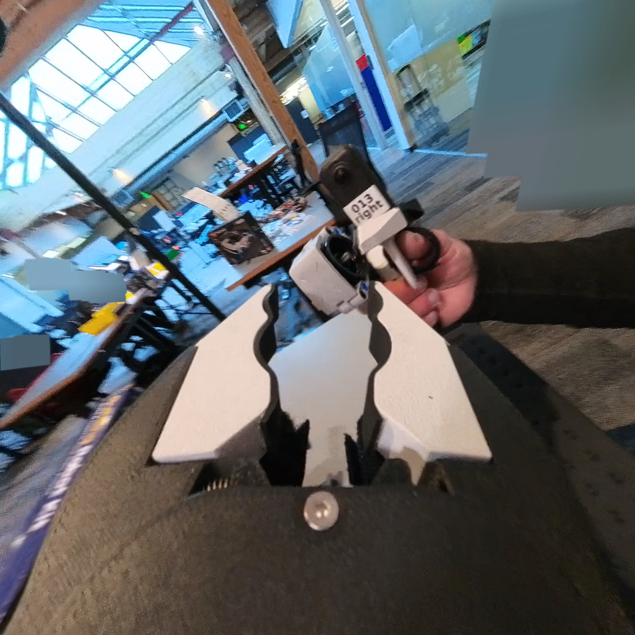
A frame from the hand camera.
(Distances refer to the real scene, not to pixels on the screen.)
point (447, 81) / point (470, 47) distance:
35.5 centimetres
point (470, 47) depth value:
314.2 centimetres
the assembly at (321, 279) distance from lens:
15.2 centimetres
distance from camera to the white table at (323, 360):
58.6 centimetres
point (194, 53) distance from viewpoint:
488.4 centimetres
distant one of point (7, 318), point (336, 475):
point (7, 318)
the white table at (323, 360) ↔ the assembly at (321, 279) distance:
44.7 centimetres
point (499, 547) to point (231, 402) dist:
6.1 centimetres
